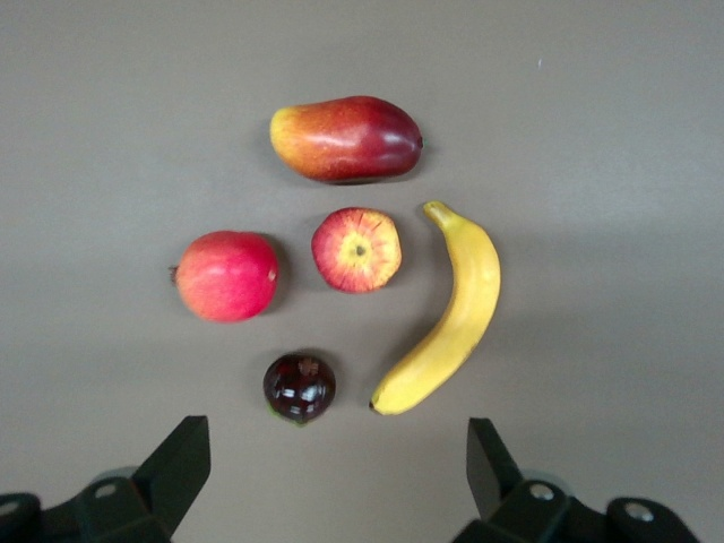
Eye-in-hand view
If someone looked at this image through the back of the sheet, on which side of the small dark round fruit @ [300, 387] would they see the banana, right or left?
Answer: Left
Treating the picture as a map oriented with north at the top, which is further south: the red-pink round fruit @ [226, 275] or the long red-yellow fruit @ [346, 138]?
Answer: The red-pink round fruit
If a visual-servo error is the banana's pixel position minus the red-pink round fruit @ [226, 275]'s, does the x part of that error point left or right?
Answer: Right
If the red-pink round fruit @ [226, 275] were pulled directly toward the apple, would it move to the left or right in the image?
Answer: Right
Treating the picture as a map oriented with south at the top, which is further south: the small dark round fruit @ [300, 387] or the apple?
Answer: The apple
